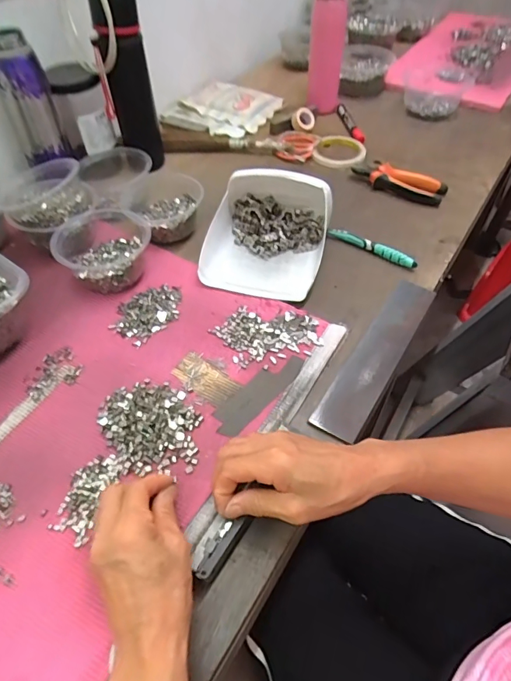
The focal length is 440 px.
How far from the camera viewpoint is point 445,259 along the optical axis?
1.977 feet

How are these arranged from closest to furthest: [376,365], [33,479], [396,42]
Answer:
[33,479] < [376,365] < [396,42]

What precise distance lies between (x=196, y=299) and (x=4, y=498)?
28.8 cm

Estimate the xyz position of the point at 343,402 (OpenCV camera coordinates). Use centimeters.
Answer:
(9.1, 6.5, 45.5)

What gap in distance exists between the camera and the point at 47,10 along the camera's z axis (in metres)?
0.603

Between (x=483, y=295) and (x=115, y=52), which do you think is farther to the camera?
(x=483, y=295)

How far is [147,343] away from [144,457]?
0.467ft

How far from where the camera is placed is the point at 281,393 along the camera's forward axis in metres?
0.459

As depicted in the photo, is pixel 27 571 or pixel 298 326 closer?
pixel 27 571

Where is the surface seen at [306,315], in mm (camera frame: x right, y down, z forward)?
(61, -30, 519)

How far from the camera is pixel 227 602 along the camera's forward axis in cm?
34.7

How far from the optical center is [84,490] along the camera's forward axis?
1.285ft

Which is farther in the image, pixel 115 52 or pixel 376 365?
pixel 115 52

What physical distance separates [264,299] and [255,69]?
810 millimetres

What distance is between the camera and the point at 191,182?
63.8 cm

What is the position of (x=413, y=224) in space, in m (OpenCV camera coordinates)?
(0.234, -0.172, 0.647)

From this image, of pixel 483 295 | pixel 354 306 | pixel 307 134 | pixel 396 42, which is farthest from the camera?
pixel 483 295

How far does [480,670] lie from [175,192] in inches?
25.63

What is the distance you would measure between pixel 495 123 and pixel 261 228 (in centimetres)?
59.2

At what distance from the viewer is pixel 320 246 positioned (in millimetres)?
592

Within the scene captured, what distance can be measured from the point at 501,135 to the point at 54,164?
2.605ft

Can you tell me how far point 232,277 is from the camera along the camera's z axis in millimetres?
573

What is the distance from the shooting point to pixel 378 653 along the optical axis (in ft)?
1.533
